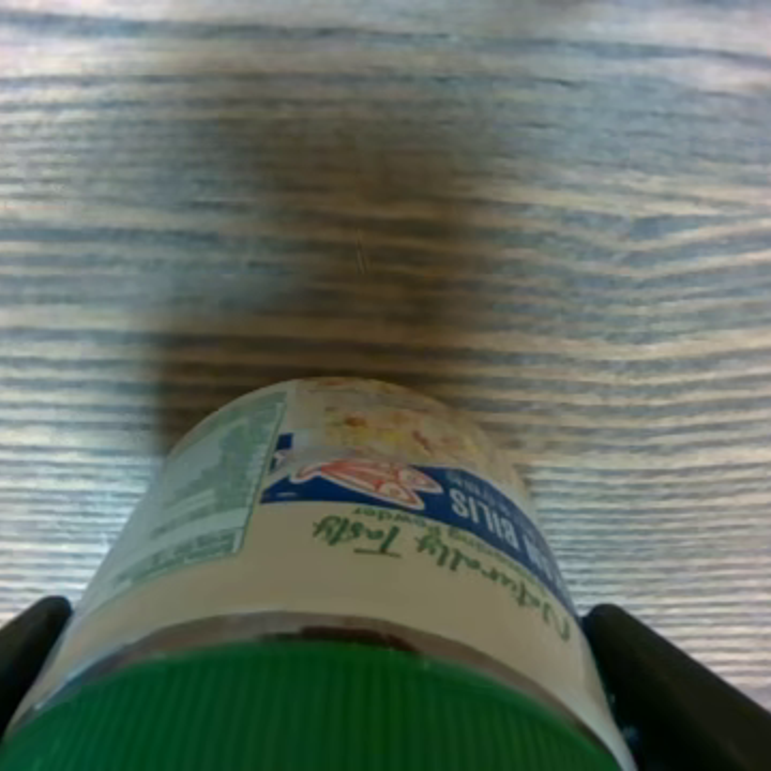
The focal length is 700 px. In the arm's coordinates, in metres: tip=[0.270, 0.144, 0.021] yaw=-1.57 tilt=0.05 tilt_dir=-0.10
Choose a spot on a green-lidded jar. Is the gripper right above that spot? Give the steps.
Green-lidded jar: pixel (324, 624)
Going straight down, the gripper lands at: (348, 517)
Error right in the picture: about -0.002 m
Error up in the picture: about 0.026 m (as if seen from straight overhead; perspective puts the point's pixel below the landing spot)
Picture right, in the arm's axes = (cos(yaw), sin(yaw)) = (cos(-1.57), sin(-1.57)) = (0.001, -1.000)
Picture up, in the arm's axes = (-sin(yaw), cos(yaw)) = (1.000, 0.001)
Move = error right * picture right + error up * picture up = -0.002 * (0.001, -1.000) + 0.026 * (1.000, 0.001) = (0.026, 0.002) m
Goal = tip + move = (0.270, 0.144) + (0.026, 0.002) = (0.296, 0.146) m
Length of the move = sqrt(0.026^2 + 0.002^2) = 0.026 m
Lined up (within 0.02 m)? 0.026 >= 0.02, so no
